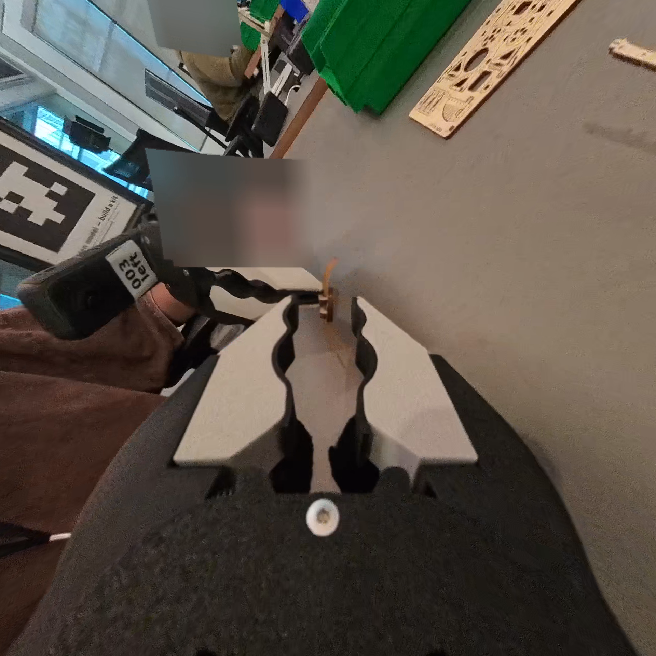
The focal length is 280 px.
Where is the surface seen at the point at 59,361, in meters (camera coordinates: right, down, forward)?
(-0.302, 0.038, 0.310)

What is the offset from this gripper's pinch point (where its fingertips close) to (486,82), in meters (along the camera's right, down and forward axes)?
(0.131, -0.185, 0.073)

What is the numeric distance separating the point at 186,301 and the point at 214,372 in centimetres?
17.6

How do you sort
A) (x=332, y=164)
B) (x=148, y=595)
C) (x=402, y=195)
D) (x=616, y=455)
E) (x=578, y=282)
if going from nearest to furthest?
(x=148, y=595)
(x=616, y=455)
(x=578, y=282)
(x=402, y=195)
(x=332, y=164)

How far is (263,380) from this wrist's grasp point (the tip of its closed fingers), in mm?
77

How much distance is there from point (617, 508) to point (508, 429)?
0.08m

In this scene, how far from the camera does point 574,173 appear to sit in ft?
0.50

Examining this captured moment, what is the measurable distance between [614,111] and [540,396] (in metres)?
0.16

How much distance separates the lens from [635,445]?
102 millimetres

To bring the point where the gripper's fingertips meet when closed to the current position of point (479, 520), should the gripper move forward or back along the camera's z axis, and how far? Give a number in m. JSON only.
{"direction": "back", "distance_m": 0.100}

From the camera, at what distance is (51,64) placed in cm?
353.1

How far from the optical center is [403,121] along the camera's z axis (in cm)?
30.8

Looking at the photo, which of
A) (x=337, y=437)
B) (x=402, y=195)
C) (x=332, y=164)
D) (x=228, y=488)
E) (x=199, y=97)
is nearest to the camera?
(x=228, y=488)

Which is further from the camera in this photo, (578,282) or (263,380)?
(578,282)

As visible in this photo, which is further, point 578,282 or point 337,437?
point 337,437

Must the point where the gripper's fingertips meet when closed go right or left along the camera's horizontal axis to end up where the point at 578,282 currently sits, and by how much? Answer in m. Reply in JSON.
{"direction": "right", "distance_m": 0.122}

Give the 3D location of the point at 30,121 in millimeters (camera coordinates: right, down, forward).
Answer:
(-3670, -2548, 3396)

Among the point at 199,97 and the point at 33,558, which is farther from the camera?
the point at 199,97

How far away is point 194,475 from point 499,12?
15.99 inches

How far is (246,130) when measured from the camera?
1.43m

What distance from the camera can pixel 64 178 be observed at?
0.54 m

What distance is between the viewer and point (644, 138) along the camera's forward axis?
0.14 meters

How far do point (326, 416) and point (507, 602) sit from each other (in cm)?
19.6

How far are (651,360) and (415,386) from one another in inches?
4.06

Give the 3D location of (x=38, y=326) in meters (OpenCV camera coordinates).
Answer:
(-0.337, -0.001, 0.320)

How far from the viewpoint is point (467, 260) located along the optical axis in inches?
7.23

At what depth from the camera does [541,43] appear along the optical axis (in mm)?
203
